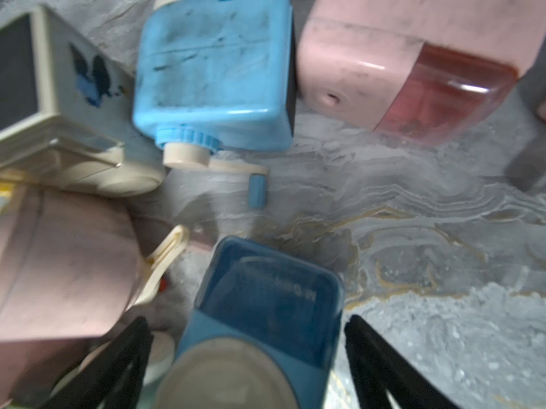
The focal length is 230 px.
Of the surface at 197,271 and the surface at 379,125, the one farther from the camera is the surface at 197,271.
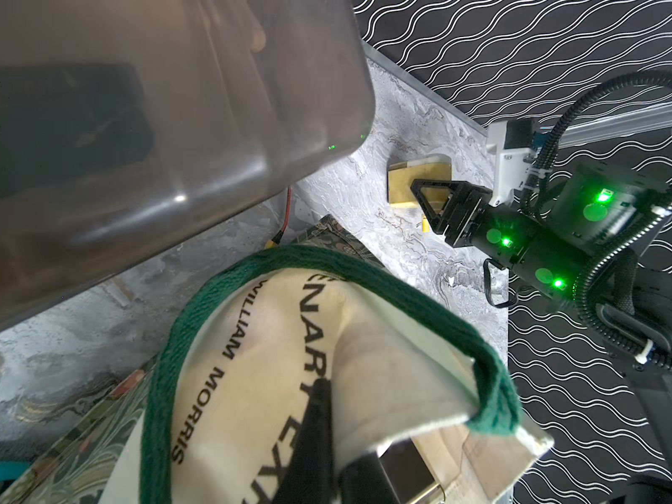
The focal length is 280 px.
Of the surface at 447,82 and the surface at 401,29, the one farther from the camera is the surface at 447,82.
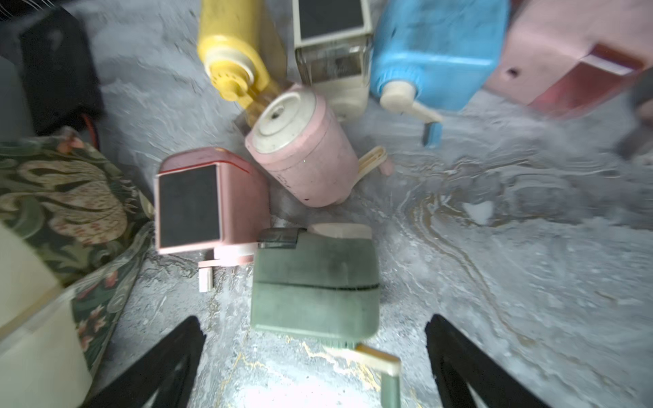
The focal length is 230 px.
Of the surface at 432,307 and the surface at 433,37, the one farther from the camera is the surface at 432,307.
